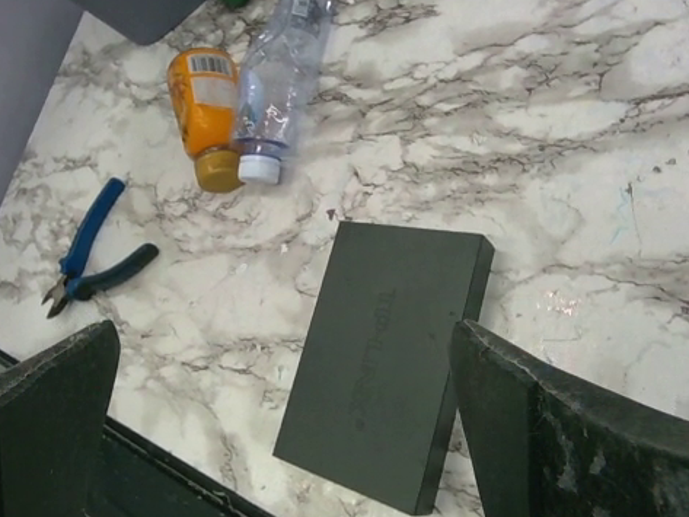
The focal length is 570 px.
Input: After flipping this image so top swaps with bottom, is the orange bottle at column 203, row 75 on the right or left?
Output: Left.
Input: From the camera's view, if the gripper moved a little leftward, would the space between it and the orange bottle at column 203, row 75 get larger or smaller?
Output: Smaller.
